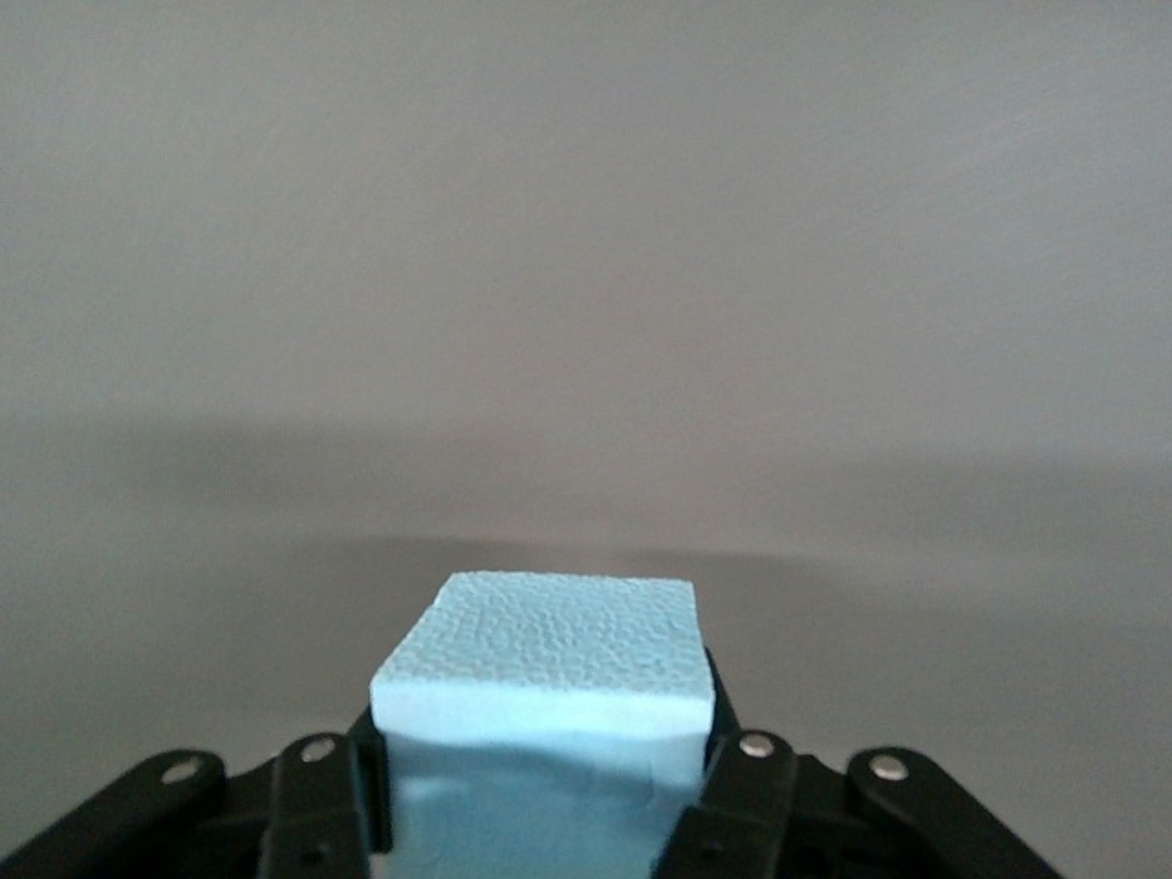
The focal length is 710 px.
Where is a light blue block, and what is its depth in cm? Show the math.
Position in the image: (542, 704)
Opposite edges: (378, 725), (709, 725)
Size in pixels = 709 - 378 = 331 px
Real size ≈ 5.8 cm
Distance from the camera = focal length * real size / size in pixels = 710 * 5.8 / 331 = 12.4 cm
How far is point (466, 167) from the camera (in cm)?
23.8
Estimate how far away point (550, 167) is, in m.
0.24
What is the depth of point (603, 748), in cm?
12.1
